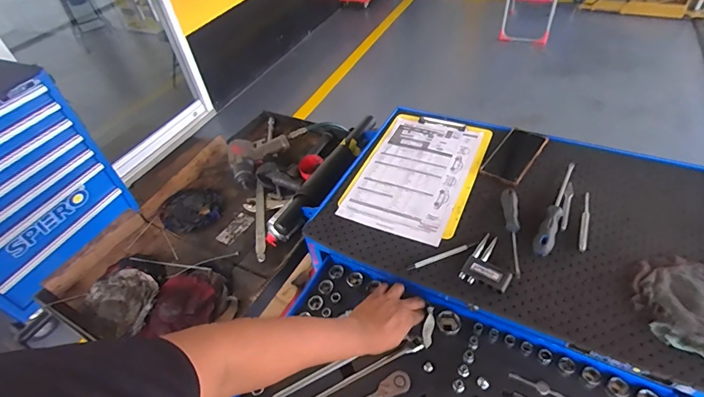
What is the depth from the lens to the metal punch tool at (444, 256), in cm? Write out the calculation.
Edge pixels: (406, 269), (475, 243)
Physical span across the view ≈ 13.0 cm
Span in the image = √((475 − 406)² + (269 − 243)²) = 74 px
Focal length ≈ 390 px
Distance = focal length × physical span ÷ span in the image = 390 × 13.0 ÷ 74 = 68.5 cm
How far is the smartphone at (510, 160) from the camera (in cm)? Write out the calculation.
Edge pixels: (536, 133), (502, 182)
Physical span across the view ≈ 12.9 cm
Span in the image = √((536 − 502)² + (182 − 133)²) = 60 px
Distance = focal length × physical span ÷ span in the image = 390 × 12.9 ÷ 60 = 83.8 cm
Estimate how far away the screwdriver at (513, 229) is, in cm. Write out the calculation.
Edge pixels: (510, 187), (516, 277)
Physical span across the view ≈ 16.0 cm
Span in the image = √((516 − 510)² + (277 − 187)²) = 90 px
Distance = focal length × physical span ÷ span in the image = 390 × 16.0 ÷ 90 = 69.3 cm
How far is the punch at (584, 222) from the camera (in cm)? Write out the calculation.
Edge pixels: (588, 192), (581, 252)
Physical span across the view ≈ 10.9 cm
Span in the image = √((588 − 581)² + (252 − 192)²) = 60 px
Distance = focal length × physical span ÷ span in the image = 390 × 10.9 ÷ 60 = 70.8 cm
